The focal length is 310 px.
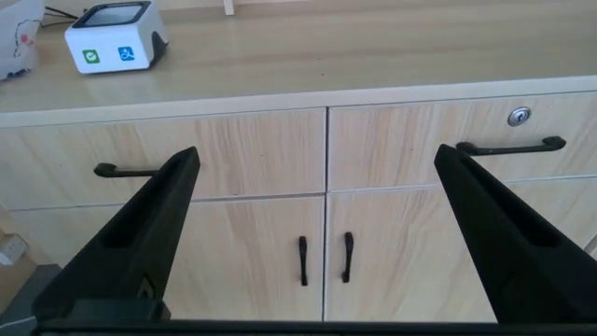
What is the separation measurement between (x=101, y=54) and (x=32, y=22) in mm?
168

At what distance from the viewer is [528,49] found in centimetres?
42.3

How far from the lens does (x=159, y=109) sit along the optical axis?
0.340m

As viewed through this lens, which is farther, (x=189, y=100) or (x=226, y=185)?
(x=226, y=185)

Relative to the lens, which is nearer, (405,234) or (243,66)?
(243,66)

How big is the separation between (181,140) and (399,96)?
26.1 cm

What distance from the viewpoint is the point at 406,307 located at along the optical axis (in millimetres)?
702

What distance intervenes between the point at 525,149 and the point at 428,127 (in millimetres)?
146

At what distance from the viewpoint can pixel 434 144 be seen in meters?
0.401

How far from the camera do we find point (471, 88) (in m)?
0.353

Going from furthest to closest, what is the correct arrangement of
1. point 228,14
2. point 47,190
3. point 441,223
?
1. point 228,14
2. point 441,223
3. point 47,190

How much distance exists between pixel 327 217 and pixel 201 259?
237 mm

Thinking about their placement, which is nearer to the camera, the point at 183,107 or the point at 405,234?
the point at 183,107

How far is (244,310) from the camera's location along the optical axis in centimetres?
64.8

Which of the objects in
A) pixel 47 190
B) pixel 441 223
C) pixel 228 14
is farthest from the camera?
pixel 228 14

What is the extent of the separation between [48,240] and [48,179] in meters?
0.149

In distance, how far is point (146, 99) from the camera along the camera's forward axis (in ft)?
1.153

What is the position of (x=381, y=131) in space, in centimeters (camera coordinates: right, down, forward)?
(10.2, -4.6, 37.4)

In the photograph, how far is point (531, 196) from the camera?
0.514 m

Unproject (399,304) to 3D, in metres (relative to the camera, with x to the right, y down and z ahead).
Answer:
(0.232, 0.311, 0.690)

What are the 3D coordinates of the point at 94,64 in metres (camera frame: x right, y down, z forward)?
(-0.268, -0.136, 0.397)

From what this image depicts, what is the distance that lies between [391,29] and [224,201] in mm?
385

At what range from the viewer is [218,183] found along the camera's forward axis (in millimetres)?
413
